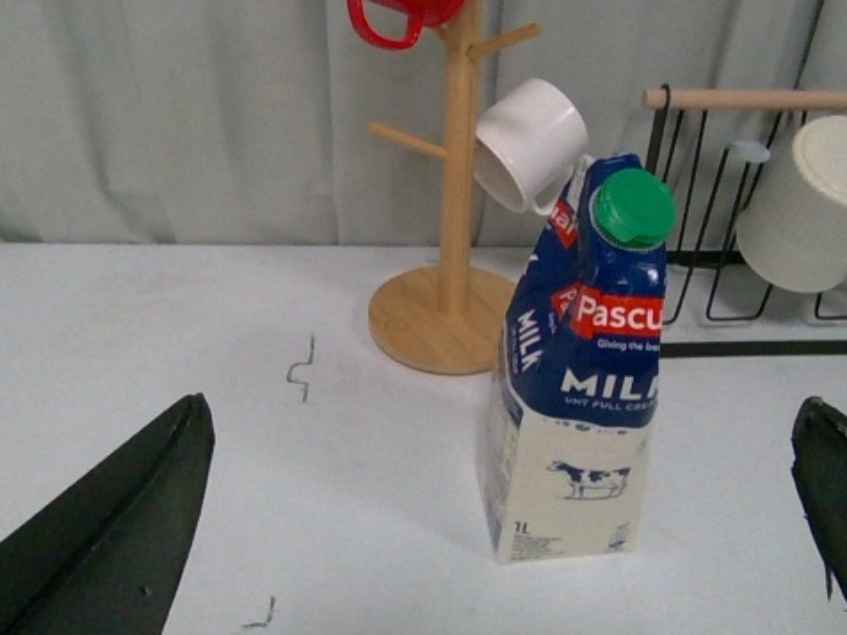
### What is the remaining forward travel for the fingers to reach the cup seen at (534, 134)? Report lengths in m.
0.365 meters

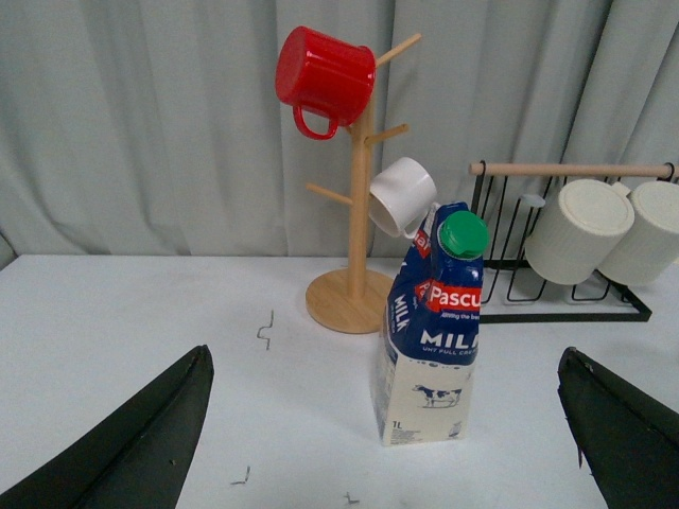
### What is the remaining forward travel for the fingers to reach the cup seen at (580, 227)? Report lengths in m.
0.299 meters

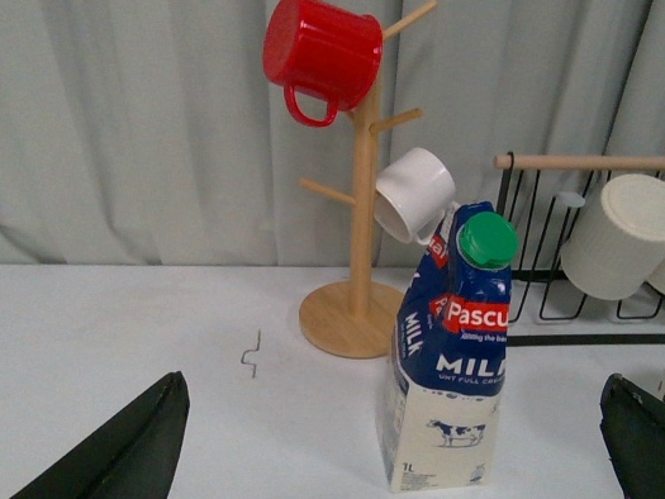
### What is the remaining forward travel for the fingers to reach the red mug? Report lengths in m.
0.308 meters

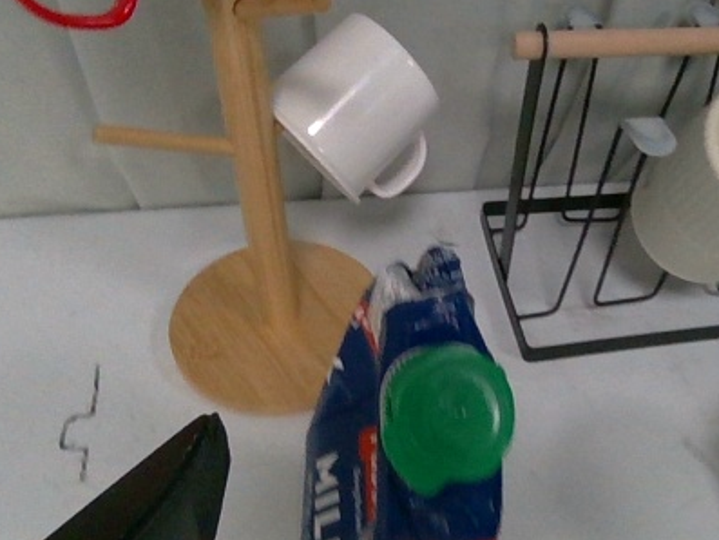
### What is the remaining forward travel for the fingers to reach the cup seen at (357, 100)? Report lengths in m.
0.249 meters

